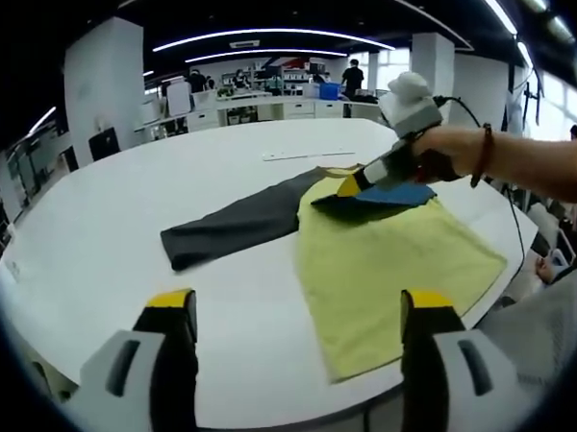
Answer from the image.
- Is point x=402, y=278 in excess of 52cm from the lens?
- no
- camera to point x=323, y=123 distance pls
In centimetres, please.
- about 97.0cm
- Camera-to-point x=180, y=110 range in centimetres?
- about 186.9cm
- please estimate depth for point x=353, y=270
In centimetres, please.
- about 25.6cm
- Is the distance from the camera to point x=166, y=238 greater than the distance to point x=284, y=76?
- no
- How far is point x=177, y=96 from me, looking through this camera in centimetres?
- about 175.3cm
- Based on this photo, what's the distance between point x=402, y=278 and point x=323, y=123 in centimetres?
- about 93.0cm
